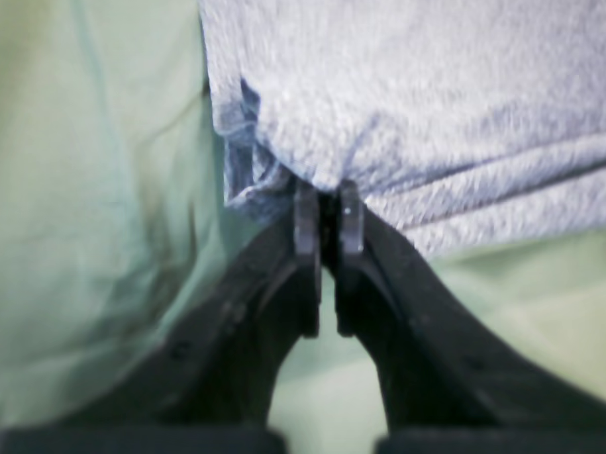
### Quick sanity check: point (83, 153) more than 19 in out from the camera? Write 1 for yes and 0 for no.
0

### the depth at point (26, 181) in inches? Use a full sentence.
Relative to the camera, point (26, 181) sits at a depth of 7.8 in.

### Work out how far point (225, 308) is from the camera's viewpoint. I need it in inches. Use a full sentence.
The distance from the camera to point (225, 308) comes out to 2.8 in.

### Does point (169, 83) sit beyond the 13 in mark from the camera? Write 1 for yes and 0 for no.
0

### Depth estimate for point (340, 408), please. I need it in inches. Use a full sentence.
From where the picture was taken, point (340, 408) is about 7.9 in away.

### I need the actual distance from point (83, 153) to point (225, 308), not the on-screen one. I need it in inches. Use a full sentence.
The 3D distance between point (83, 153) and point (225, 308) comes to 6.8 in.

